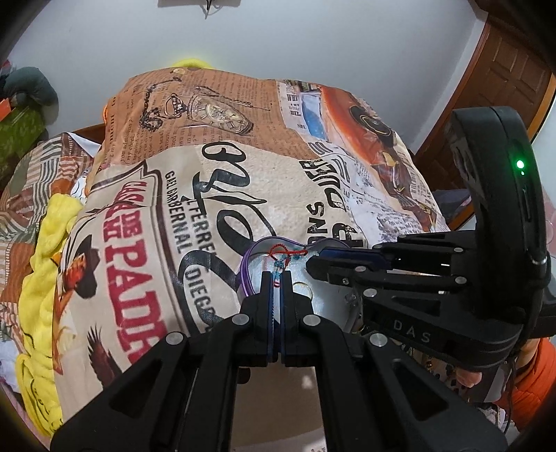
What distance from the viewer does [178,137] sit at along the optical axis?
0.261m

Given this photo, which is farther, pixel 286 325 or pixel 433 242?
pixel 433 242

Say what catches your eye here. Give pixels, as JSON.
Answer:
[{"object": "wooden door", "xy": [503, 87]}, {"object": "gold ring", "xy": [301, 287]}]

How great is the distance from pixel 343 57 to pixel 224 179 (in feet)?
4.387

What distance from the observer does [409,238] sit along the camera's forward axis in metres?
0.147

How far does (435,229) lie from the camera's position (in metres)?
0.317

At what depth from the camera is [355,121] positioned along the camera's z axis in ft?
1.701

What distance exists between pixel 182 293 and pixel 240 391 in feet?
0.280

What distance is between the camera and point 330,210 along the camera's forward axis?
0.759 ft

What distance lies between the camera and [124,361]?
0.091 meters

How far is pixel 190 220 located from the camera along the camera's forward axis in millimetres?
170

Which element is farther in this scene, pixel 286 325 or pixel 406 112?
pixel 406 112

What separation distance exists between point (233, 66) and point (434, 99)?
71.22 inches

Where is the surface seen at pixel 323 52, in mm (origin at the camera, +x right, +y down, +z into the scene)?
(270, -1027, 956)

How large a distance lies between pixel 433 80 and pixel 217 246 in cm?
215.0

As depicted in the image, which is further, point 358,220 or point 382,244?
point 358,220

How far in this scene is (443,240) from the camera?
0.127m

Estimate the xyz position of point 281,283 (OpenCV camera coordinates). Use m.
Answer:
(0.001, 0.032, 0.113)
